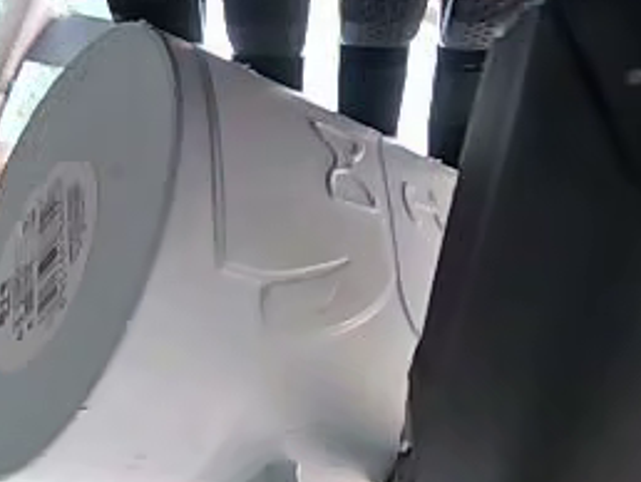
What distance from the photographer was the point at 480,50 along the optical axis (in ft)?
0.417

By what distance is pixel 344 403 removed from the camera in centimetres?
9.4

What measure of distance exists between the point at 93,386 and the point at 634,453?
0.181 ft

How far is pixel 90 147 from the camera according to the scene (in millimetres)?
98

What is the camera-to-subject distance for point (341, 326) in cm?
9.2

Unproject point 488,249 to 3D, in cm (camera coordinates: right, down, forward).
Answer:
(1.4, 0.1, 6.0)

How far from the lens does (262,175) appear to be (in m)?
0.090

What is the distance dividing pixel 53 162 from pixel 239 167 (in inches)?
1.23

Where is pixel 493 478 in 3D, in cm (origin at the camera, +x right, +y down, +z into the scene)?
(1.5, 2.0, 6.4)

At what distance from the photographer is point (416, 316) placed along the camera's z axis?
97 millimetres

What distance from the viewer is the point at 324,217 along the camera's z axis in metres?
0.094

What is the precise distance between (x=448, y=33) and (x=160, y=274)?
70 mm

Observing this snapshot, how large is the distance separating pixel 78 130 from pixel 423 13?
0.203ft

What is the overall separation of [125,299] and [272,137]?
2.7 cm

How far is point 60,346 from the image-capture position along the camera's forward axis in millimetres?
89

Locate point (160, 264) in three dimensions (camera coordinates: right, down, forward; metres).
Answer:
(-0.017, 0.002, 0.081)

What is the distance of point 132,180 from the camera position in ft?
0.289

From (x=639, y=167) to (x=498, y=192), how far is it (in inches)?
0.45
